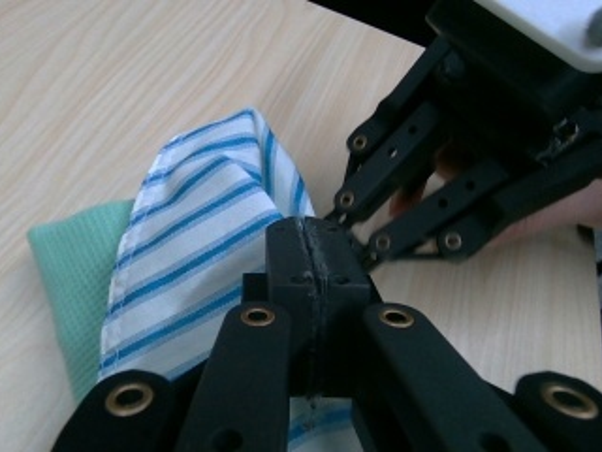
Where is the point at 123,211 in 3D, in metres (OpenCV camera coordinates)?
(-0.082, -0.007, 0.182)

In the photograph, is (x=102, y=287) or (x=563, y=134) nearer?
(x=563, y=134)

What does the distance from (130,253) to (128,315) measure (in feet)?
0.09

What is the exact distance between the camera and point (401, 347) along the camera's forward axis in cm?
6.7

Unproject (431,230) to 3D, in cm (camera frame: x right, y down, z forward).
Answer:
(4.3, 0.2, 14.1)

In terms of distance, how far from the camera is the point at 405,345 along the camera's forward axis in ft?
0.22

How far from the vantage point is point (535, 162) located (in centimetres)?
13.0

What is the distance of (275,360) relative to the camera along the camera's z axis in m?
0.06

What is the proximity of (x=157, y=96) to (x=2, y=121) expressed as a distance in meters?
0.09

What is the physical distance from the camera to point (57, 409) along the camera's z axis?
0.15 metres

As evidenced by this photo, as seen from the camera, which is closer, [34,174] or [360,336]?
[360,336]

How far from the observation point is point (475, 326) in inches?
8.55

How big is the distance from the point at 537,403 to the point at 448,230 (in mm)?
85

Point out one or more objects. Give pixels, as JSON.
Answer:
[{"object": "striped cloth", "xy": [194, 226]}]

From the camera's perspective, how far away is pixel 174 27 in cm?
29.5

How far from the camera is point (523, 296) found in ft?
0.77

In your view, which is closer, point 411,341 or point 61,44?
point 411,341

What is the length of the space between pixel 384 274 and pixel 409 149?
8.9 cm
